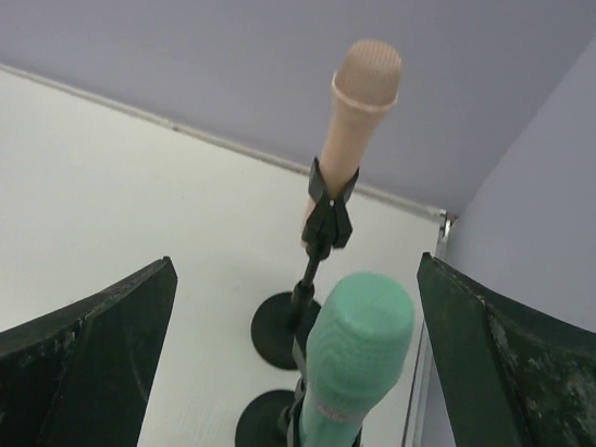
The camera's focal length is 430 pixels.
The additional distance from the camera to pixel column 421, row 157, beyond pixel column 572, row 178, is 0.258 meters.
Taking depth into account, pixel column 421, row 157 and pixel column 188, row 239 are 0.391 meters apart.
The camera is separated from pixel column 477, row 132 by 0.607 meters.
From the viewpoint of this photo, pixel column 519, row 84 is 0.530 meters away.
From the look of it, pixel column 188, row 239 is 0.666 meters from the camera.
From the lens, pixel column 523, row 268 is about 0.464 meters away.
In the real scene, pixel column 572, row 178 and pixel column 523, row 268 are separated by 0.108 meters, point to point.
